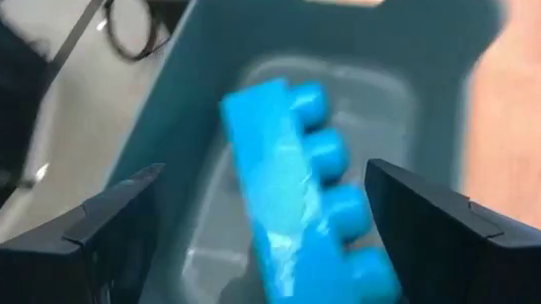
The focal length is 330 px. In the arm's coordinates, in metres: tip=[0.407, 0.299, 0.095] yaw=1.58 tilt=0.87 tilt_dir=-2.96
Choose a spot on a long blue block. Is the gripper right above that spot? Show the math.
Long blue block: pixel (302, 193)
Spot straight below the gripper: (277, 213)
Gap right in the image ≈ 0.012 m
Gap up in the image ≈ 0.009 m
Image right, in the arm's axes = (cos(yaw), sin(yaw)) = (cos(1.58), sin(1.58)) = (-0.009, 1.000)
Image up, in the arm's axes = (-sin(yaw), cos(yaw)) = (-1.000, -0.009)
Move = gap right · image right + gap up · image up = 0.012 · (-0.009, 1.000) + 0.009 · (-1.000, -0.009) = (-0.009, 0.012) m
Goal = tip + move = (0.407, 0.299) + (-0.009, 0.012) = (0.398, 0.311) m
Length of the move = √((-0.009)² + 0.012²) = 0.015 m
Lined up (within 0.02 m)? 0.015 < 0.02, so yes
